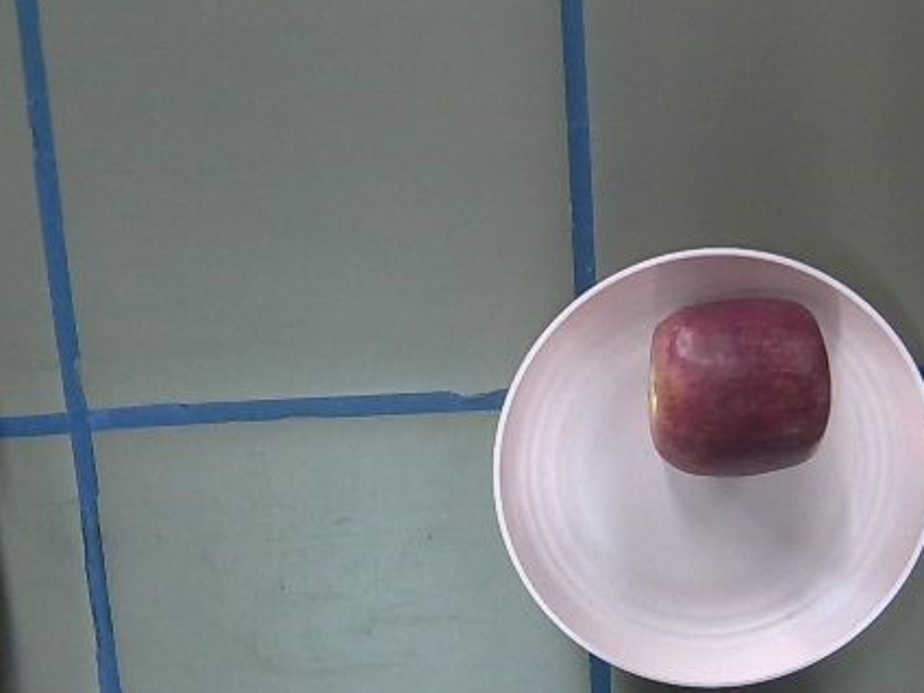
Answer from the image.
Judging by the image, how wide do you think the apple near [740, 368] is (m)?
0.069 m
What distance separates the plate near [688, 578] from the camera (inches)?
18.8 in
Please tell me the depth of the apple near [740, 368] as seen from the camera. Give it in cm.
38.5 cm
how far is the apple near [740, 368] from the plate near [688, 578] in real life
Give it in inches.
5.0 in
